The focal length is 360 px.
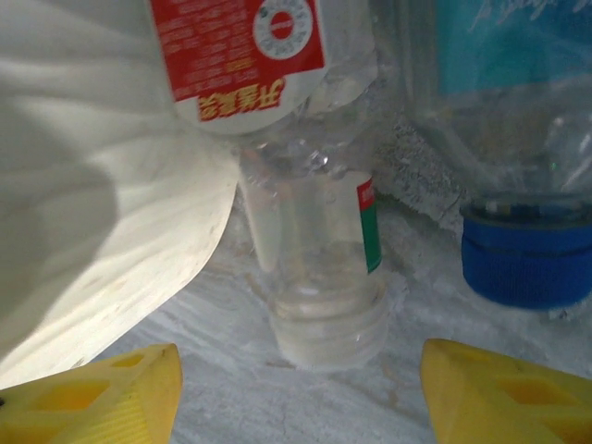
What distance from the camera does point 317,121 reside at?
0.089 meters

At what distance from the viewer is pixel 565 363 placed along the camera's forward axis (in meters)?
0.126

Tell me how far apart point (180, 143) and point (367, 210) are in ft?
0.203

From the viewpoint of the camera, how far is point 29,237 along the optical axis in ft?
0.253

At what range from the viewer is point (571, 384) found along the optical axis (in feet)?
0.218

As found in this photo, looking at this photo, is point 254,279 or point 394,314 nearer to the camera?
point 394,314

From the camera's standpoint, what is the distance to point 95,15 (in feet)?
0.281

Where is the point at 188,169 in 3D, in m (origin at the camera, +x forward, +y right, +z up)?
(0.121, -0.037, 0.018)

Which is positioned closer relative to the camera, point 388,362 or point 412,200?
point 412,200

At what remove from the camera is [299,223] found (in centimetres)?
10.8

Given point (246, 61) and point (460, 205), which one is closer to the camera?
point (246, 61)

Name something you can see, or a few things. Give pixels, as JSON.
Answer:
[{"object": "clear bottle", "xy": [319, 268]}]

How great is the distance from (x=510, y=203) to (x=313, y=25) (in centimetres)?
6.2

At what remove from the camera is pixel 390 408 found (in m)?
0.162

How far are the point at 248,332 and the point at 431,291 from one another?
3.69 inches

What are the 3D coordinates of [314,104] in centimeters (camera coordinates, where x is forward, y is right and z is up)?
(8.4, 0.4, 2.7)

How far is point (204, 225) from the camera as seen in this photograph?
14.7 centimetres

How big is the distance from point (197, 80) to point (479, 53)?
0.207ft
